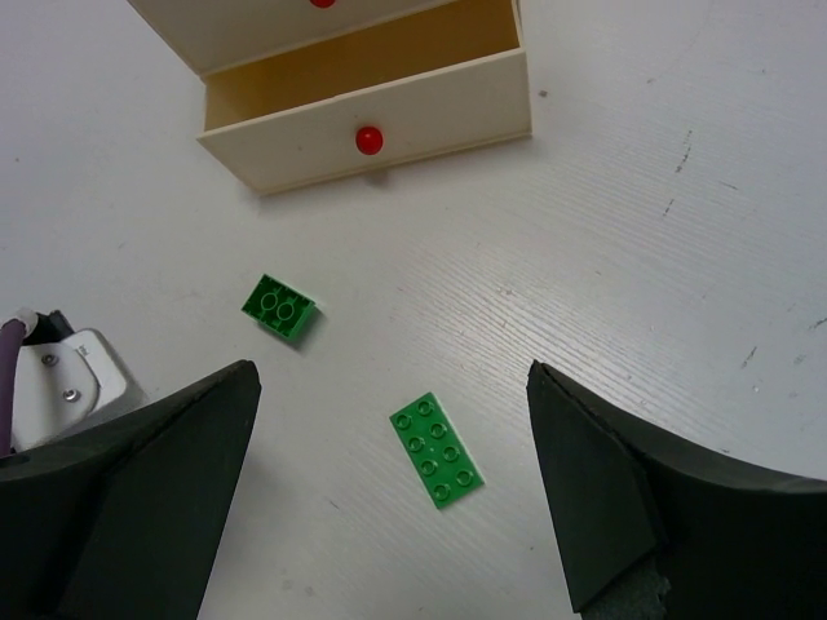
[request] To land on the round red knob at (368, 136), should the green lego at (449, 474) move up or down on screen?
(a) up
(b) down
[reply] a
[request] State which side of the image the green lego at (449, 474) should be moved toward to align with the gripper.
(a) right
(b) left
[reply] b
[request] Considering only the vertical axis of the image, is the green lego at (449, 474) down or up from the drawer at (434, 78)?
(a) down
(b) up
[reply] a
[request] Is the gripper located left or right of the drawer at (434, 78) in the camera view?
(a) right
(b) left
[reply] b
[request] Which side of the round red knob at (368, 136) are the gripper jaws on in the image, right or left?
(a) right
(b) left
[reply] a
